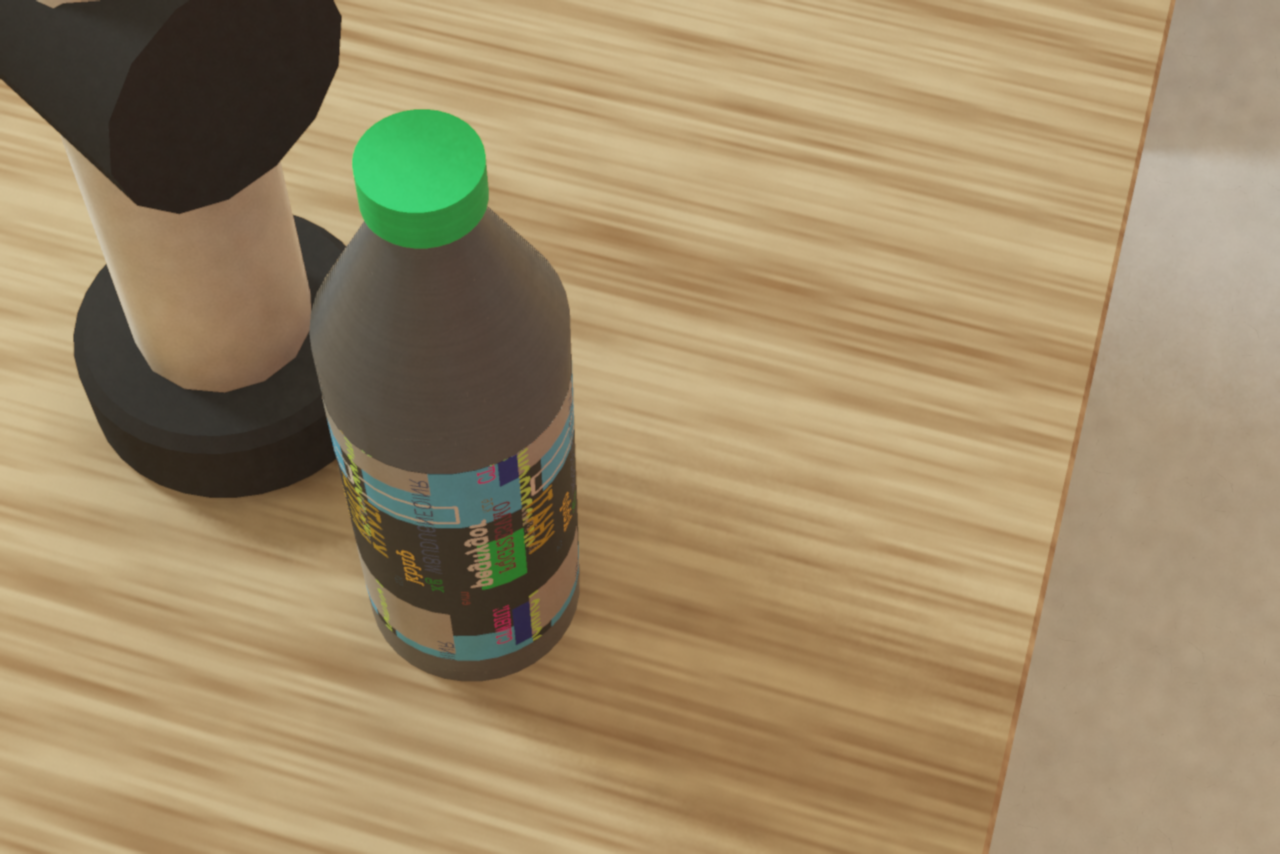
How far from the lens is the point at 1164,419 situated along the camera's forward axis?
5.243 ft

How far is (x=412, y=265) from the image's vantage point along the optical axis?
0.460 m

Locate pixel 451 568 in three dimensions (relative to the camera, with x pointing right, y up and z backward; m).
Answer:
(-0.051, -0.038, -0.543)

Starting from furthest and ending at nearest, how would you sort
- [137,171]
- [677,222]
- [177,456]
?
[677,222], [177,456], [137,171]

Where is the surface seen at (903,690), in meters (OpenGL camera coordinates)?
(0.080, -0.080, -0.605)

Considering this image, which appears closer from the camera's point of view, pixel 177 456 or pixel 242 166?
pixel 242 166

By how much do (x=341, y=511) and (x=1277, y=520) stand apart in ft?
3.569

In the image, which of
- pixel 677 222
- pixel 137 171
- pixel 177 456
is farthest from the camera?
pixel 677 222

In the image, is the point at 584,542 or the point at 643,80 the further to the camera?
the point at 643,80

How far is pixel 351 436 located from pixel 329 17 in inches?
4.24

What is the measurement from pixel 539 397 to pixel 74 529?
211 millimetres

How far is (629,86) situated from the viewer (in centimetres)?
73.2

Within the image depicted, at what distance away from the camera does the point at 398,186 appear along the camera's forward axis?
1.456 ft

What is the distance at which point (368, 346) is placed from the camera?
47.6 cm

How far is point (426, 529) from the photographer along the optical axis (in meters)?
0.526

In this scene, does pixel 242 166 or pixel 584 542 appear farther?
pixel 584 542

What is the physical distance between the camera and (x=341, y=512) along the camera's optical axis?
2.088 ft

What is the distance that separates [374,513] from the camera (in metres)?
0.532

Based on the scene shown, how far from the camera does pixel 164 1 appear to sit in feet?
1.540

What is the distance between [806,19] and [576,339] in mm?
168

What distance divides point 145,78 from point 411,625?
0.602 feet

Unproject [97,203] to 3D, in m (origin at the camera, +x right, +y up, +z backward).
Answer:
(-0.149, 0.061, -0.550)

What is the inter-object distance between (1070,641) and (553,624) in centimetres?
96.4
